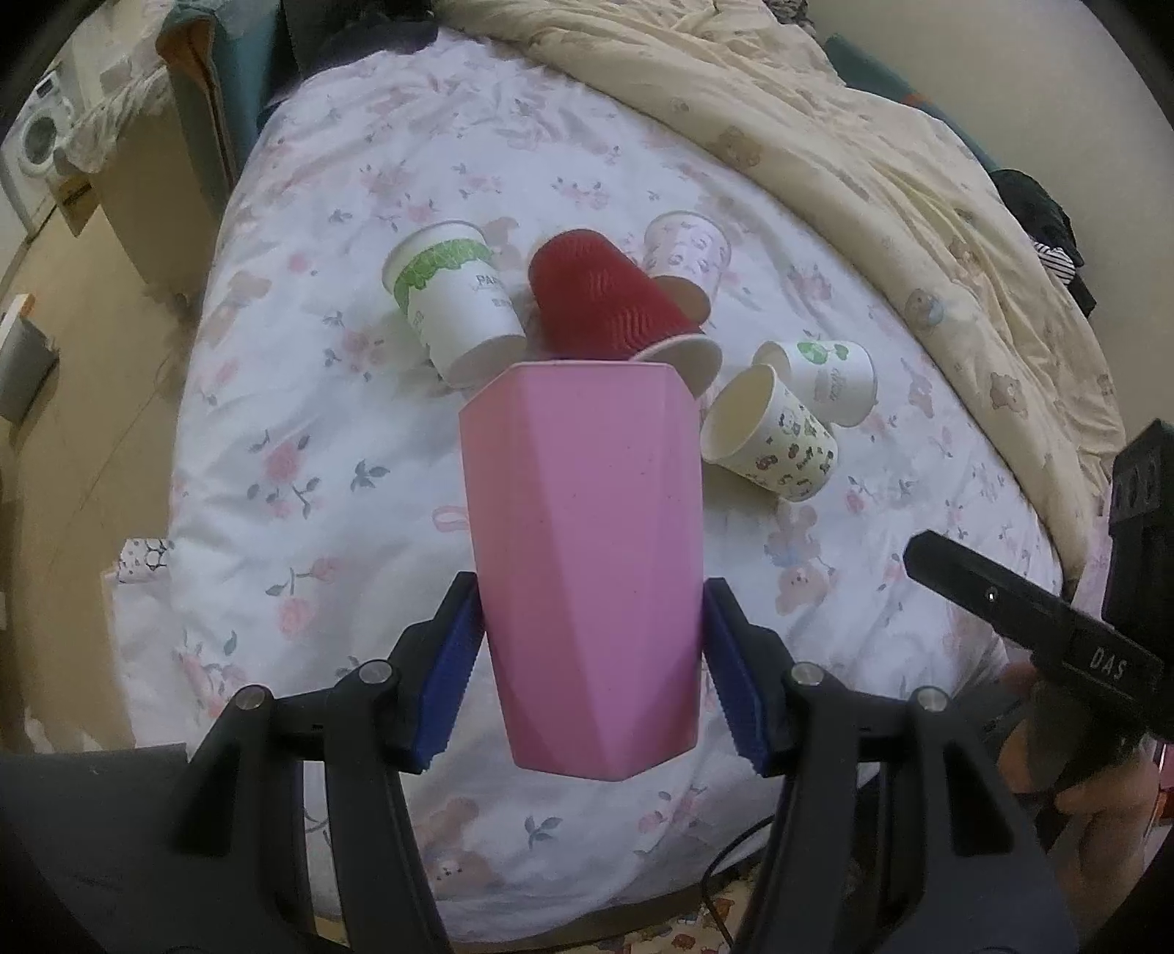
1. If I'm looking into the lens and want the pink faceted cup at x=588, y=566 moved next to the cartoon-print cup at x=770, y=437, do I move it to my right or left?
left
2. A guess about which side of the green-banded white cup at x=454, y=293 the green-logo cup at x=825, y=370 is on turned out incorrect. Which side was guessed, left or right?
left
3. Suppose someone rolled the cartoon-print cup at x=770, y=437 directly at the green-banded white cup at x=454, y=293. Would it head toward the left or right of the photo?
left
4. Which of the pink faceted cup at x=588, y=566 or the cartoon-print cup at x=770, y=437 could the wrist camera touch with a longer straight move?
the cartoon-print cup
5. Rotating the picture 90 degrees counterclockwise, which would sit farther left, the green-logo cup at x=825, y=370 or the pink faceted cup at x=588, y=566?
the green-logo cup
